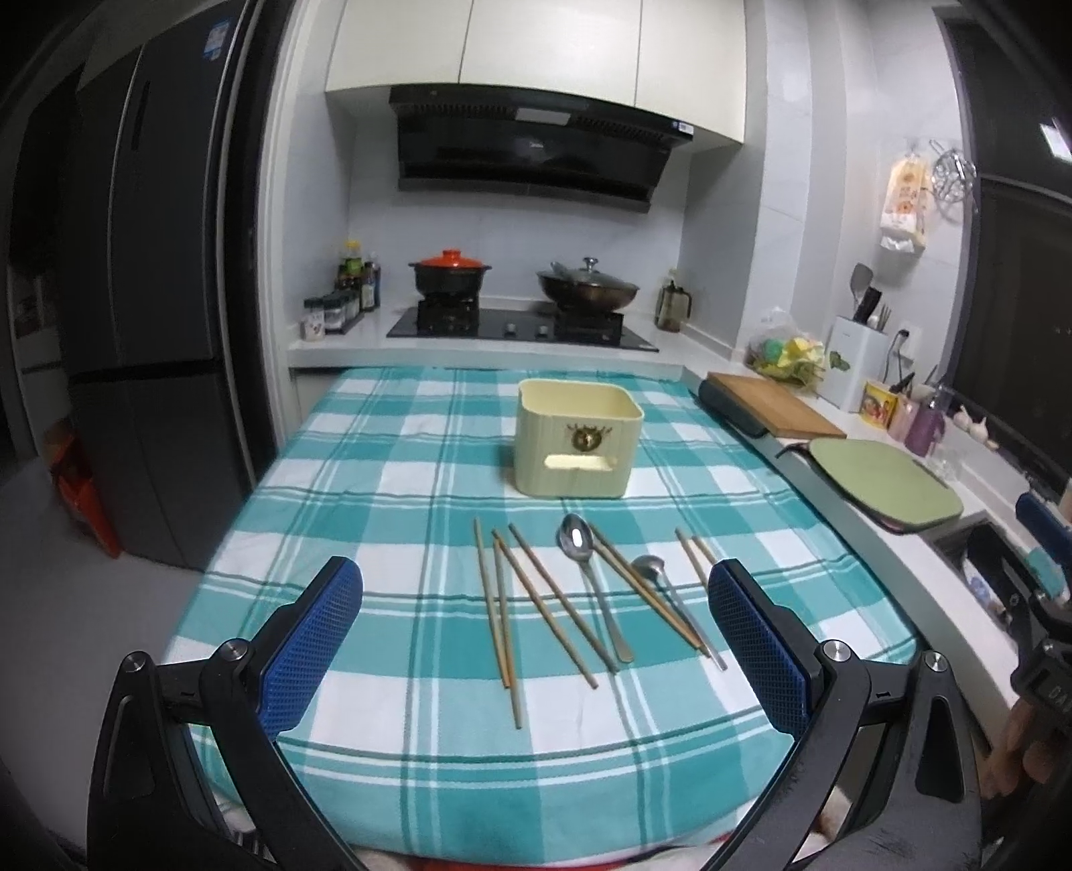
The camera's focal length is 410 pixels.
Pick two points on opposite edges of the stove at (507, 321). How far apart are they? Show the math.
True span ≈ 70.2 cm
Edges: (402, 315), (628, 328)
Span in pixels = √((628 - 402)² + (328 - 315)²) = 226 px
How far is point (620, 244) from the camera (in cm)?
140.0
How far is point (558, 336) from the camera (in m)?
1.129
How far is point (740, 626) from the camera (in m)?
0.086
